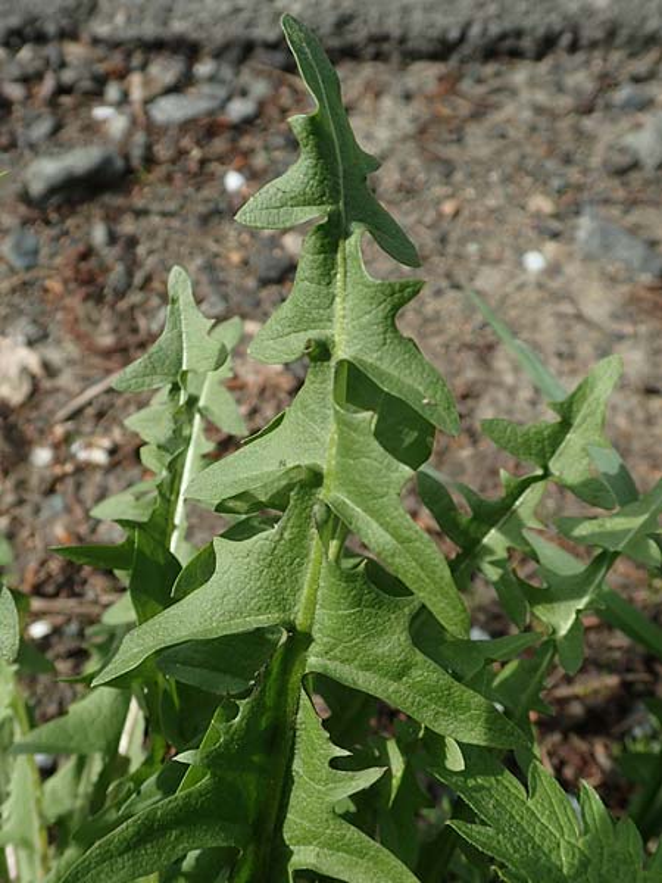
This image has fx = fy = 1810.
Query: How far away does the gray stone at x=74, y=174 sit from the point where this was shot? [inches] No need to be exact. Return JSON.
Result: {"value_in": 21}
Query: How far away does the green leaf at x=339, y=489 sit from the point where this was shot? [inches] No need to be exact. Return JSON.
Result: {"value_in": 11}
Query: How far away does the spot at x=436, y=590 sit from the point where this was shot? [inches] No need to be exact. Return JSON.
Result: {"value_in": 11}
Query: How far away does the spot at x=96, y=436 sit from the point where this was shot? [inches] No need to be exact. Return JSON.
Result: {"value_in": 19}
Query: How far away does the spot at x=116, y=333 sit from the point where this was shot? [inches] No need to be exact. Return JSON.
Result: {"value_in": 20}
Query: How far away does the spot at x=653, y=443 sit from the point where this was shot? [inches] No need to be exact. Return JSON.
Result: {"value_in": 20}
